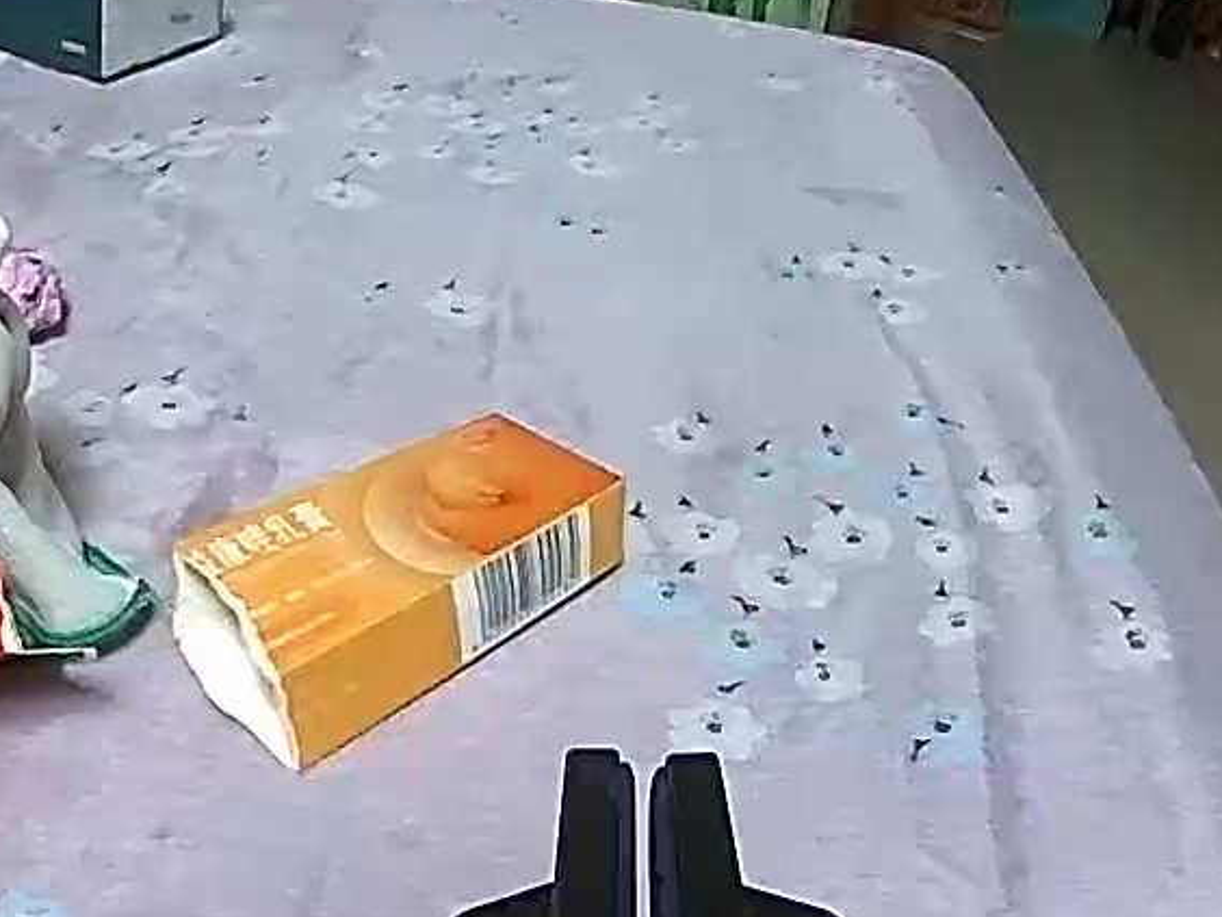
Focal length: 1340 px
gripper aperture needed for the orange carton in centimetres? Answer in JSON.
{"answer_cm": 5.6}
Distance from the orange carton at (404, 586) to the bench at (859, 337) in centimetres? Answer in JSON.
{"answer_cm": 22.7}
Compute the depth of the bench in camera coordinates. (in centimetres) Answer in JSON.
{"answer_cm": 45.4}
